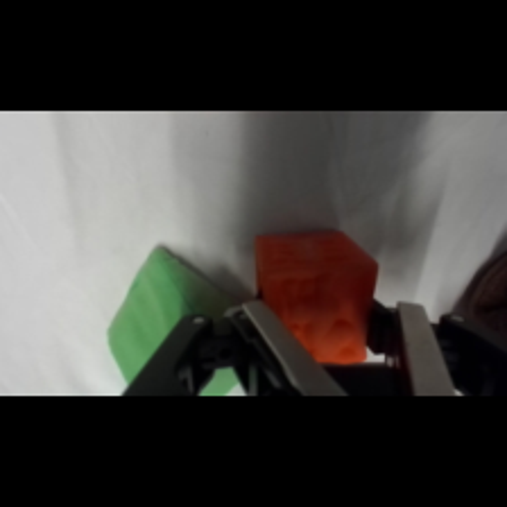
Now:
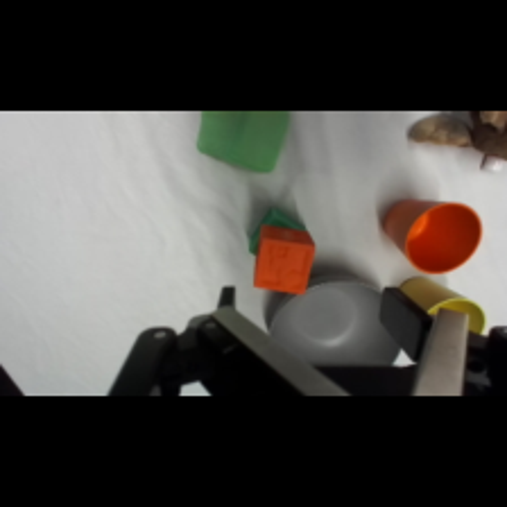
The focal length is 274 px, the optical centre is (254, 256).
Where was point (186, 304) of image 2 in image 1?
out of view
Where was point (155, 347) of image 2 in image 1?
on the gripper
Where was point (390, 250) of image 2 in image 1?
out of view
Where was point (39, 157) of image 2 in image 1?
out of view
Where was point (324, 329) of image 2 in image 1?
out of view
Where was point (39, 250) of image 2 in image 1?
out of view
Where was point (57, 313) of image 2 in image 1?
out of view
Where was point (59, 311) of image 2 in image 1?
out of view
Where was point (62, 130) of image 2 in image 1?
out of view
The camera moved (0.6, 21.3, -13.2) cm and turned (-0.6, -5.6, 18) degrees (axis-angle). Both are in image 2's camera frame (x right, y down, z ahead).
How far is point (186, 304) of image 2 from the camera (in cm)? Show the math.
Match in image 1: out of view, so can't triangulate
Depth by eye ≈ 41.6 cm
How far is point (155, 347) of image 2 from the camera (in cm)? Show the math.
Match in image 1: it moves with the camera, so can't triangulate
Depth by eye ≈ 9.4 cm
